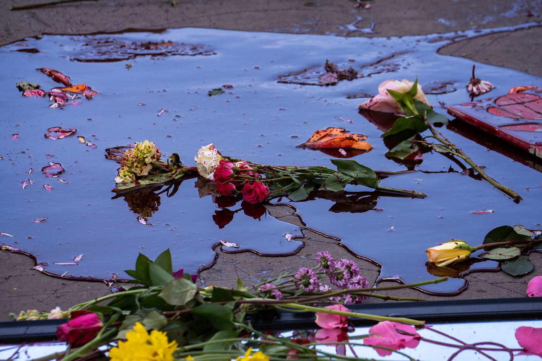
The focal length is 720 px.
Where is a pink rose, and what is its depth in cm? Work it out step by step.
Position in the image: (388, 100)
Endpoints: (357, 106), (421, 88)
Apparent size = √((421 - 357)² + (106 - 88)²) = 66 px
True size ≈ 9.1 cm
Distance from the camera = focal length × true size / apparent size = 720 × 9.1 / 66 = 99.3 cm
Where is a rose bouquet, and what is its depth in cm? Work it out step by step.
Position in the image: (242, 173)
Endpoints: (105, 155), (424, 194)
Apparent size = √((424 - 105)² + (194 - 155)²) = 321 px
True size ≈ 34.7 cm
Distance from the camera = focal length × true size / apparent size = 720 × 34.7 / 321 = 77.8 cm
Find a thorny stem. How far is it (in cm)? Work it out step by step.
Position in the image: (472, 163)
Endpoints: (426, 122), (520, 198)
Apparent size = √((520 - 426)² + (198 - 122)²) = 121 px
True size ≈ 14.0 cm
Distance from the camera = focal length × true size / apparent size = 720 × 14.0 / 121 = 83.3 cm
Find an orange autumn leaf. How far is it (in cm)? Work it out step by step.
Position in the image: (337, 140)
Endpoints: (295, 146), (372, 146)
Apparent size = 372 - 295 = 77 px
True size ≈ 9.7 cm
Distance from the camera = focal length × true size / apparent size = 720 × 9.7 / 77 = 90.7 cm
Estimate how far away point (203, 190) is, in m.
0.818
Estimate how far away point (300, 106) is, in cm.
103.1
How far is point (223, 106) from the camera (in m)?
1.028
